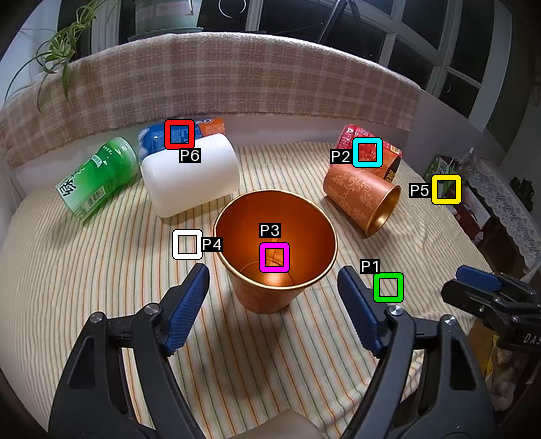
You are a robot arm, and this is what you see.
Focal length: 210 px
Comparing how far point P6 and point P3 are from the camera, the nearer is point P3.
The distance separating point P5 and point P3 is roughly 30.3 inches.
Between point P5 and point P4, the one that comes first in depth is point P4.
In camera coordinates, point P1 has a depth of 7.6 inches.
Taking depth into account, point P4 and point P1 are 8.7 inches apart.
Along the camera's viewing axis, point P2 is 10.3 inches out.
